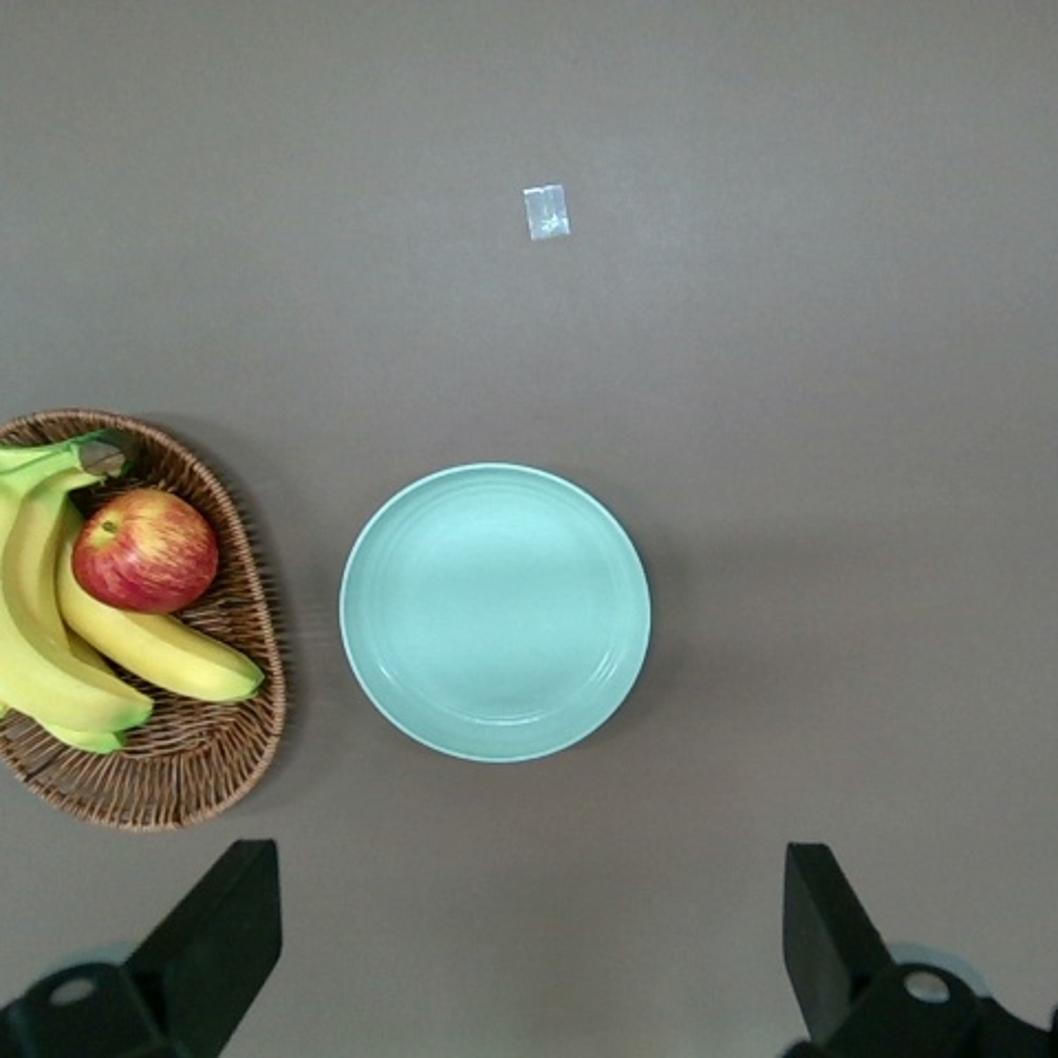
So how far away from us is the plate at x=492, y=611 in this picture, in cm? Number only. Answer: 56.3
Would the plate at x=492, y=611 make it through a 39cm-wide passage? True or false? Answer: true
